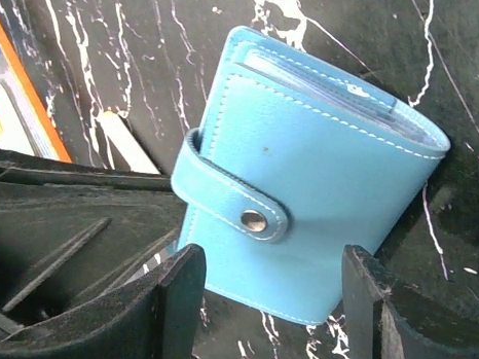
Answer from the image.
| estimated width of the card holder | 7.8 centimeters |
| sensor-to-card holder distance | 14.2 centimeters |
